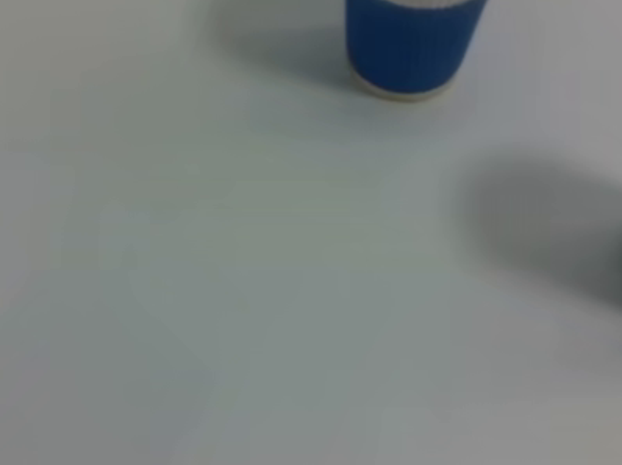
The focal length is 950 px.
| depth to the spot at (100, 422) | 0.364 meters |
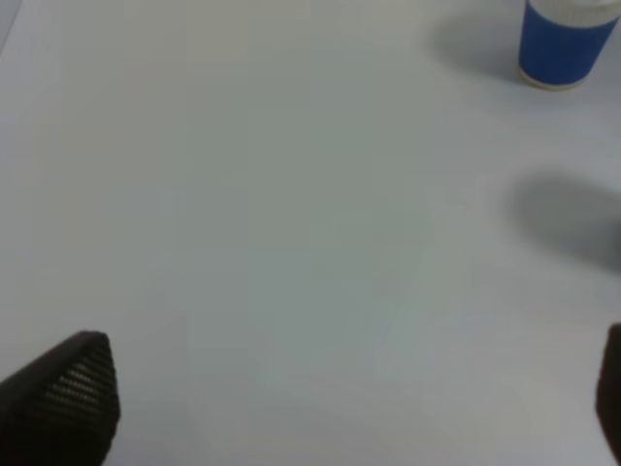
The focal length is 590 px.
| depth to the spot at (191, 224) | 0.401 meters |
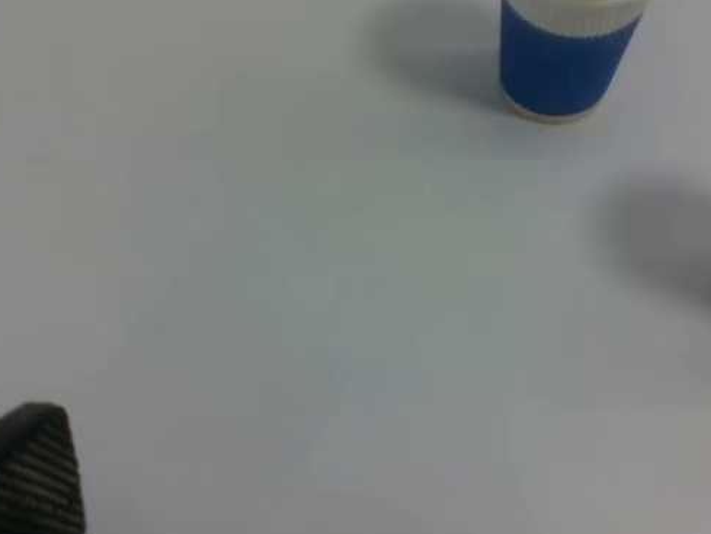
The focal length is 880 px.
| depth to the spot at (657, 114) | 0.428 meters |
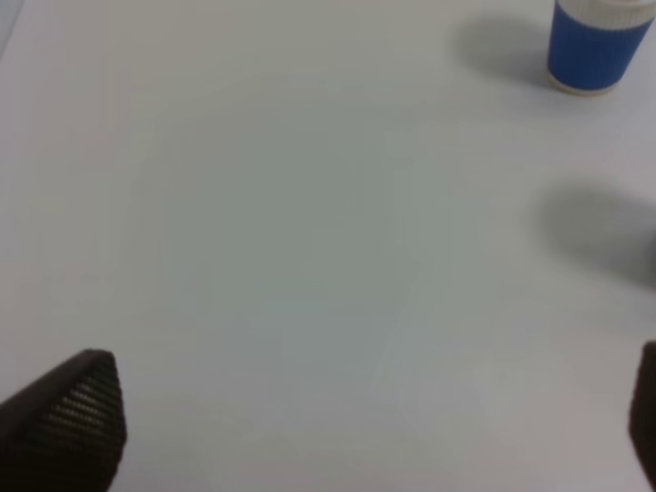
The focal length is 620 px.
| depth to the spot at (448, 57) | 0.474 meters |
